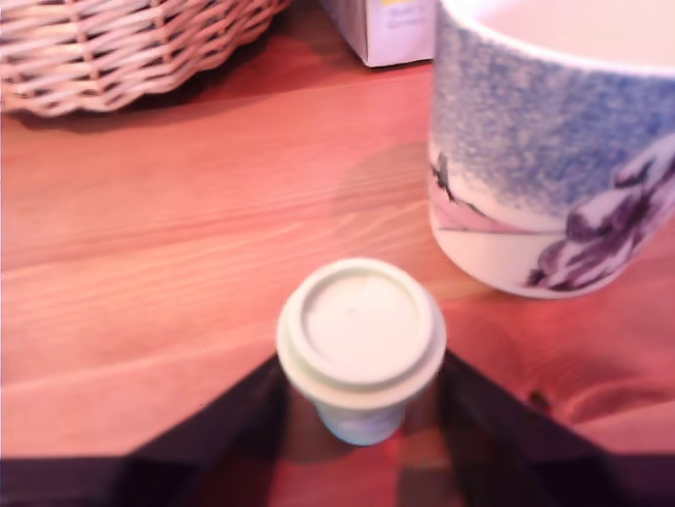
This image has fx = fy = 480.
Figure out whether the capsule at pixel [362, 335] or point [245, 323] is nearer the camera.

The capsule at pixel [362, 335], by the look of it.

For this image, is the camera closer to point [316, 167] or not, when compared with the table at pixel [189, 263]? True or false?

false

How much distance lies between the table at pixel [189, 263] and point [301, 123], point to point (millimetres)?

91 millimetres

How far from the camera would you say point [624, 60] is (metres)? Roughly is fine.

Maybe 0.15 metres.

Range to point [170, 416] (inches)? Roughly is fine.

5 inches from the camera.

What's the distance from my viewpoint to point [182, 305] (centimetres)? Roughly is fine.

16 centimetres, roughly.

